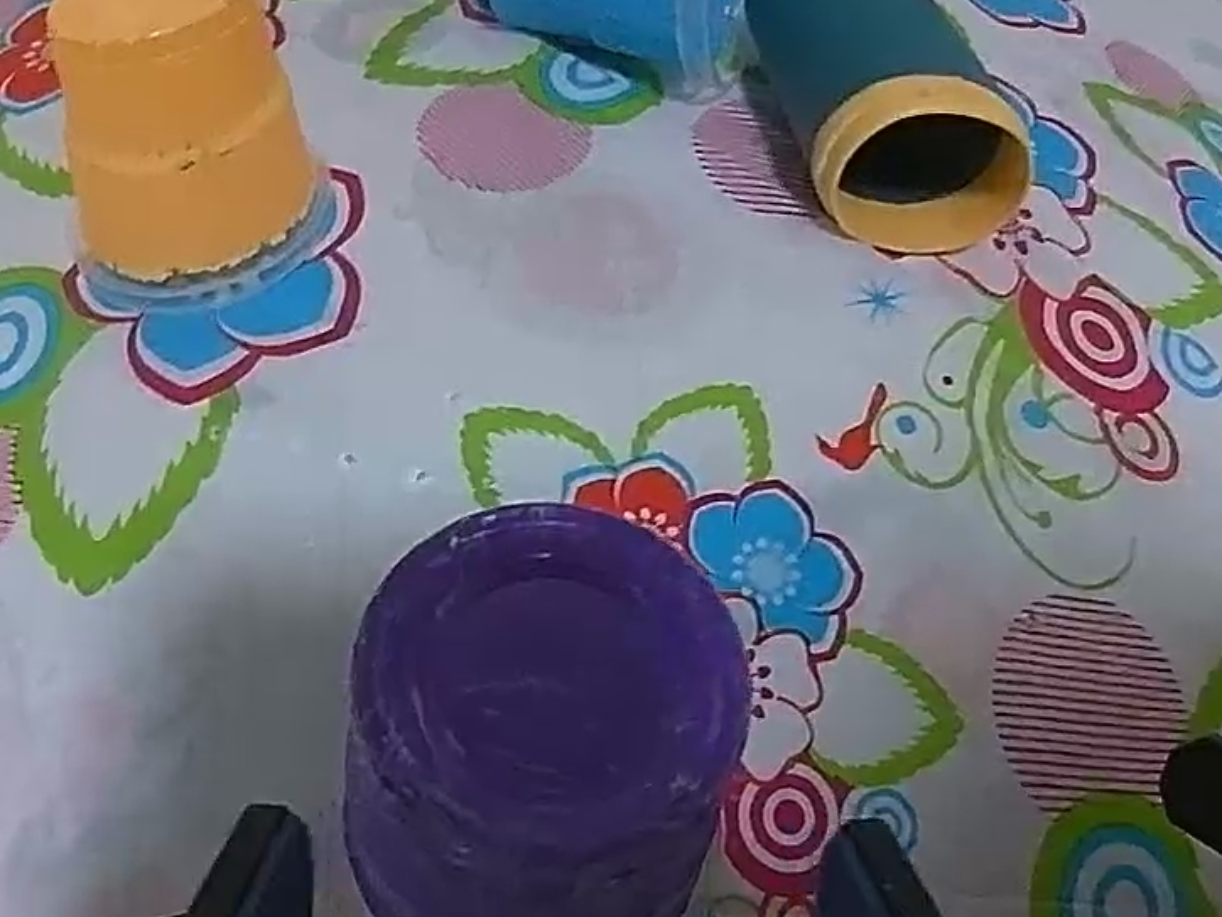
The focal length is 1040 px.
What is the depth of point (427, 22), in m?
0.331
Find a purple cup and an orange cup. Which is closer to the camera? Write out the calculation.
Purple cup: at (547, 686), depth ~ 13.3 cm
Orange cup: at (191, 159), depth ~ 22.6 cm
Depths: 13.3 < 22.6
Answer: purple cup
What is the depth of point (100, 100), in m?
0.211
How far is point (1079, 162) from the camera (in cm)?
32.9
